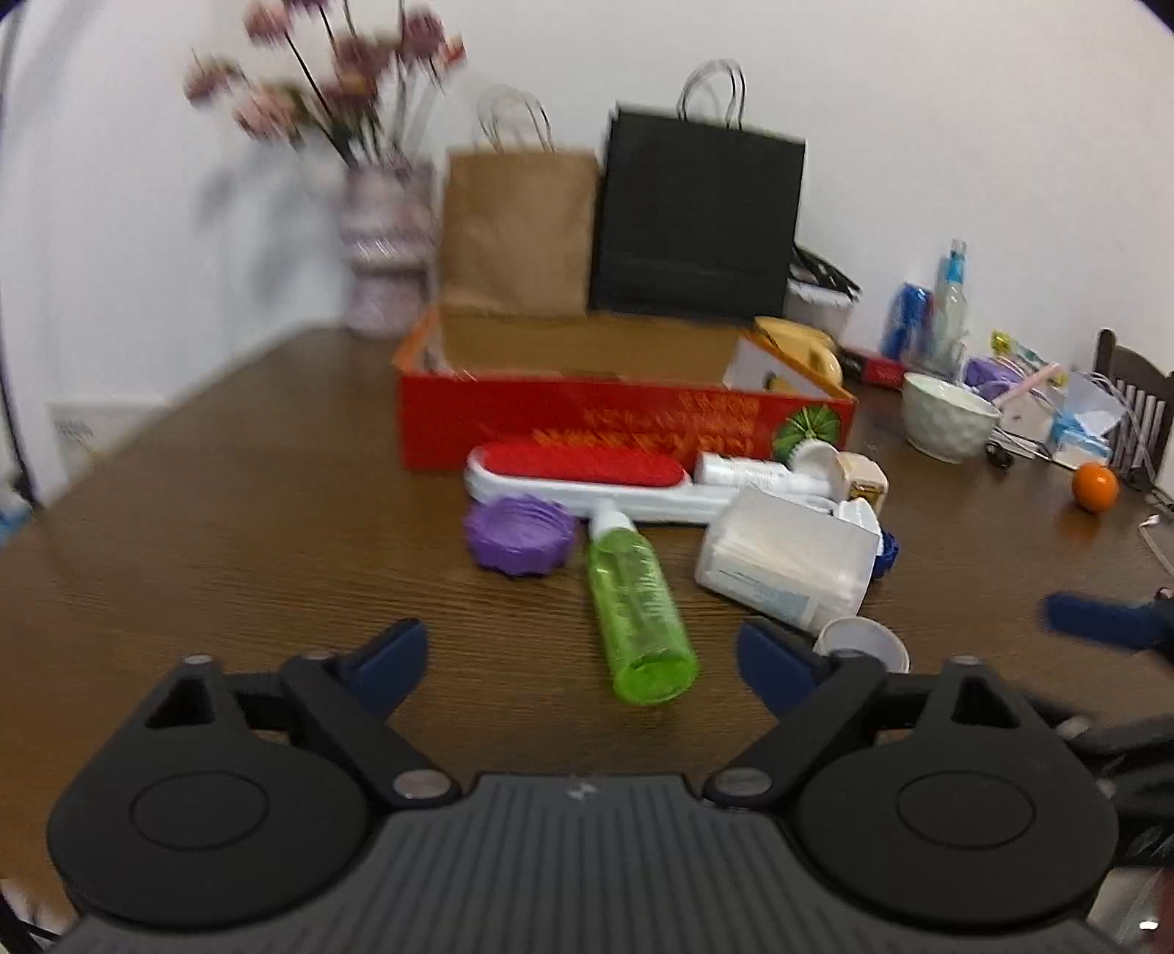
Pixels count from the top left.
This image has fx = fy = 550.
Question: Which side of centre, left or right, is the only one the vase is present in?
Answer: Left.

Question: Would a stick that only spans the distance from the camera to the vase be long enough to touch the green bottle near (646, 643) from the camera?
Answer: Yes.

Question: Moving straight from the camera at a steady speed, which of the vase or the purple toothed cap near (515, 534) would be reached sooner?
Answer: The purple toothed cap.

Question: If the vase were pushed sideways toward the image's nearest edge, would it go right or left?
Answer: Left.

